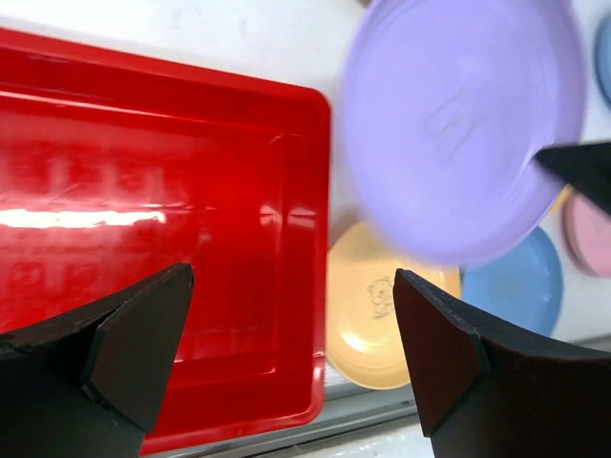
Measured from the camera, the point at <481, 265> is 51cm away.
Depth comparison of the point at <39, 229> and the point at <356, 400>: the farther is the point at <356, 400>.
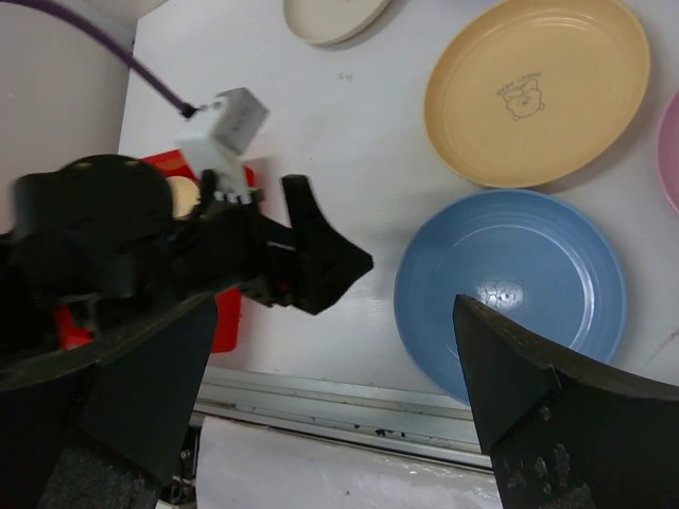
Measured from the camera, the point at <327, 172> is 54cm away.
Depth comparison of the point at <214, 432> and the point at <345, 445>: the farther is the point at <214, 432>.
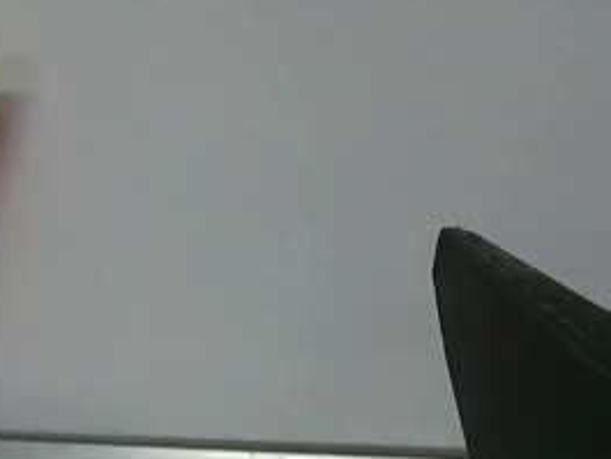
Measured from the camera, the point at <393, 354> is 55cm away.
